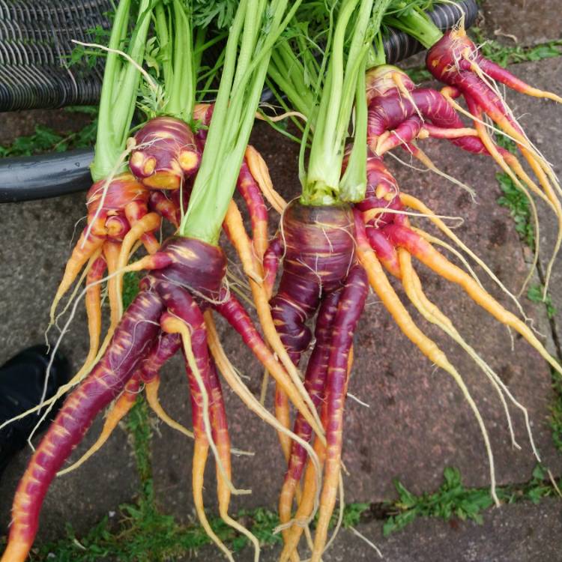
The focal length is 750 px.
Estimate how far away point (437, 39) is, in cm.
60.0
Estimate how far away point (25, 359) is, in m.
0.706
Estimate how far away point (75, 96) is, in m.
0.638
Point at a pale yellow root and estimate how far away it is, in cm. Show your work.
Position in the image: (420, 341)
Opposite edges: (360, 242), (499, 503)
Apparent span = √((499 − 360)² + (503 − 242)²) = 296 px
Physical span ≈ 21.0 cm
Depth = focal length × physical span / apparent span = 750 × 21.0 / 296 = 53.2 cm
